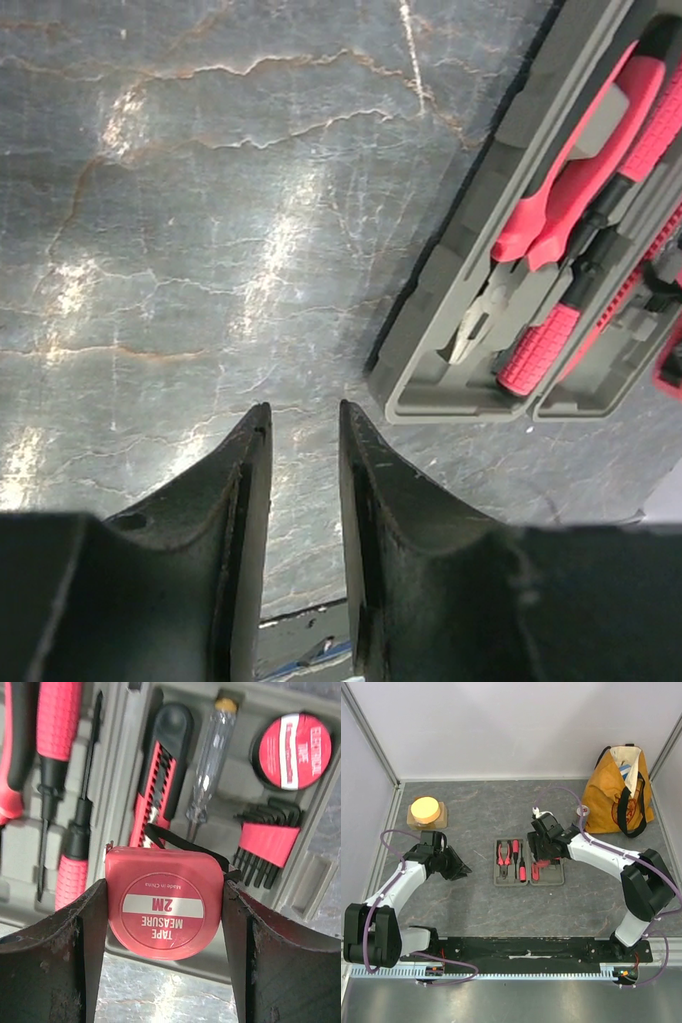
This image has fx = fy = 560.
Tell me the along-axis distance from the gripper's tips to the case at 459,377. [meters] Approximately 0.091 metres
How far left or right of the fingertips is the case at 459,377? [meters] Right 0.079 metres
